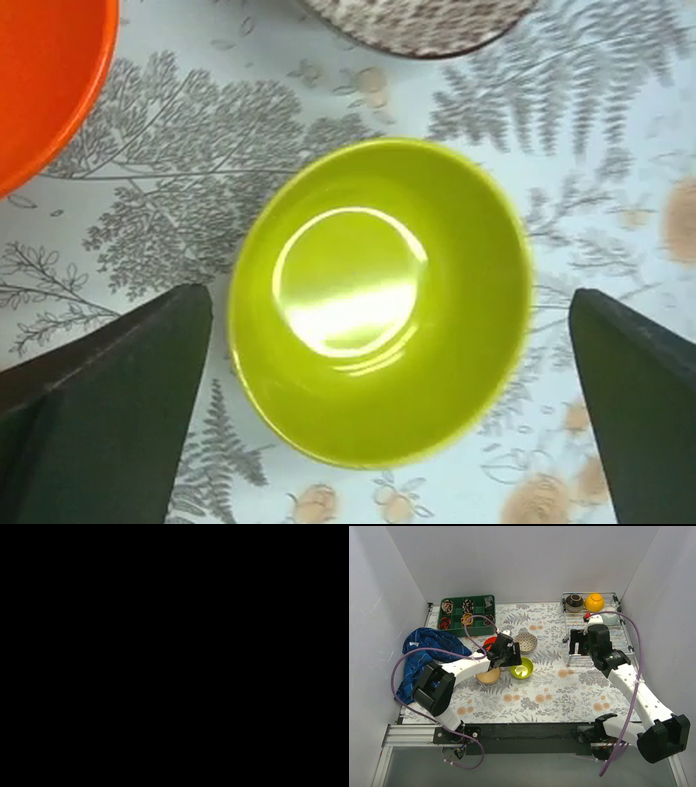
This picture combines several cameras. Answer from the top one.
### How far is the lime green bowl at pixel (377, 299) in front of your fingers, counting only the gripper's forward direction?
7.1 cm.

